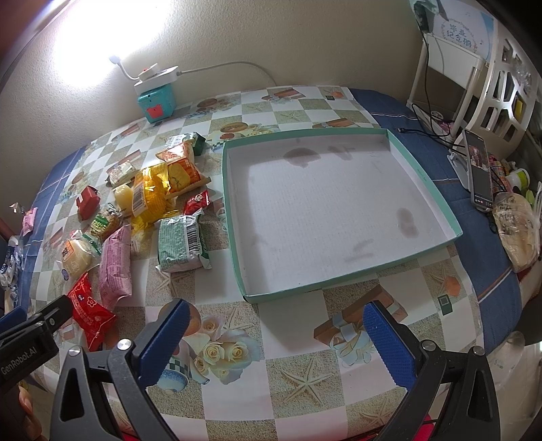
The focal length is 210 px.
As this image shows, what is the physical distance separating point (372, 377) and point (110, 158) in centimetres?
61.0

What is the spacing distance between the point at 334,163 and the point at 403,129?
0.246 m

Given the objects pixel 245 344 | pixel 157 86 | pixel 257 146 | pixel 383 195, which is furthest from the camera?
pixel 157 86

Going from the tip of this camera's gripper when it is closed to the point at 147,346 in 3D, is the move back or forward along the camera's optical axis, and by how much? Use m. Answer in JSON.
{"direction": "back", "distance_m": 0.065}

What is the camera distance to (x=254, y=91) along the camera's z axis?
1.421ft

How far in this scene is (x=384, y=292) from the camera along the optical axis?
198 mm

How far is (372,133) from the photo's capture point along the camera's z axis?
0.309 m

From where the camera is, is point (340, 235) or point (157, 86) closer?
point (340, 235)

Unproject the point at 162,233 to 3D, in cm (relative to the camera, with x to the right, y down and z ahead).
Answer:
(-12.7, -0.6, 21.1)

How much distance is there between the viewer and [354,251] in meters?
0.222

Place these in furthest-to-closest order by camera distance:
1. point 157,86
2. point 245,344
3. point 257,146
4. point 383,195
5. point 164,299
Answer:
point 157,86
point 257,146
point 383,195
point 164,299
point 245,344

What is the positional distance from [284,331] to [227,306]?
6.2 centimetres

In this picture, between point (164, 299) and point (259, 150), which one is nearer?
point (164, 299)

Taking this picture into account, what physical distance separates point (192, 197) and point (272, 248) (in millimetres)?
125

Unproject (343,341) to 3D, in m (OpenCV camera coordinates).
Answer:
(0.066, 0.098, 0.174)

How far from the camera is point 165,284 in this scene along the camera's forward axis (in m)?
0.211

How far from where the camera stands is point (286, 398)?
0.150 metres

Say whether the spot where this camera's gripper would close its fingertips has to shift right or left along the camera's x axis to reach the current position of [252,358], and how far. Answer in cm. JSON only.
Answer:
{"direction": "left", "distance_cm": 2.2}

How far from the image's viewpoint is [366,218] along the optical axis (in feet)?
0.793

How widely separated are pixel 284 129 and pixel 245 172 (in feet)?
0.430

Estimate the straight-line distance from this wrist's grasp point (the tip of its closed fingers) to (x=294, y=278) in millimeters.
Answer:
83

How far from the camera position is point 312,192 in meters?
0.264

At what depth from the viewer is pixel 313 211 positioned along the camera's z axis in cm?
24.9

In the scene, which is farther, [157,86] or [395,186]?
[157,86]

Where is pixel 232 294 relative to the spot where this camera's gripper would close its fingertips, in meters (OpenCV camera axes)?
(-0.044, 0.020, 0.076)

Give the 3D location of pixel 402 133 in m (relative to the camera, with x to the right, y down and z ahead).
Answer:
(0.278, -0.229, 0.349)

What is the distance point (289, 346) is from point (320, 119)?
392mm
